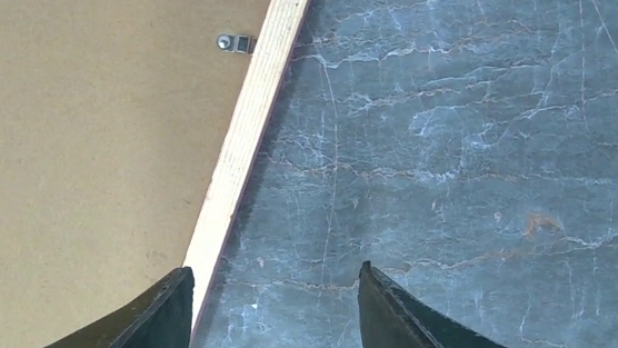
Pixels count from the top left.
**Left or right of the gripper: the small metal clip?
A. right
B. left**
B. left

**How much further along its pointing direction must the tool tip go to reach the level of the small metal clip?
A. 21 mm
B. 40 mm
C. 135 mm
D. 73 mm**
C. 135 mm

